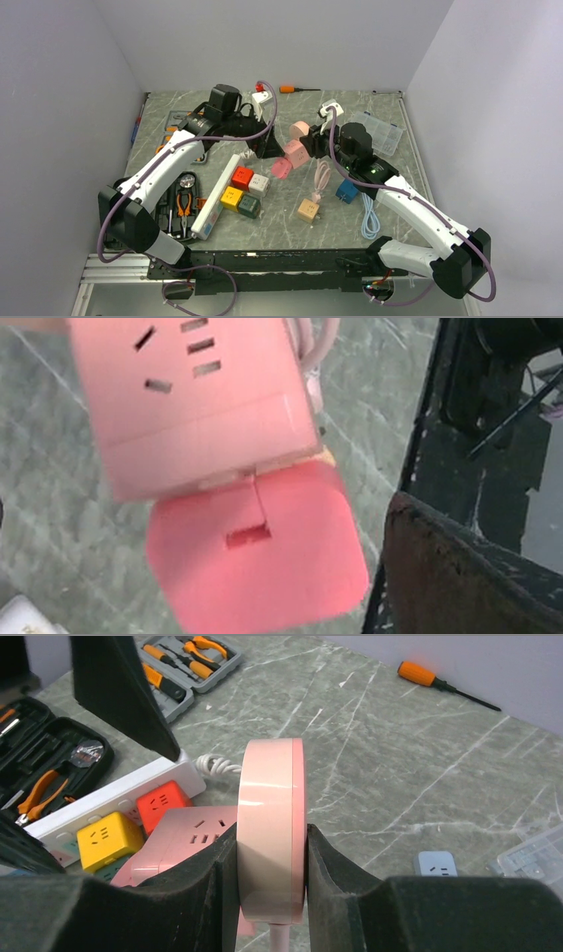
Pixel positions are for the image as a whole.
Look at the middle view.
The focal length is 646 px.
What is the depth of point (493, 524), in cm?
51.1
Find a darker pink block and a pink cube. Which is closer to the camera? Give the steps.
Darker pink block: at (260, 548), depth ≈ 19.8 cm
Pink cube: at (193, 377), depth ≈ 17.1 cm
Depths: 17.1 < 19.8
Closer: pink cube
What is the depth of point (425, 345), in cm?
53.2
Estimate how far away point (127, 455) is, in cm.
17.2
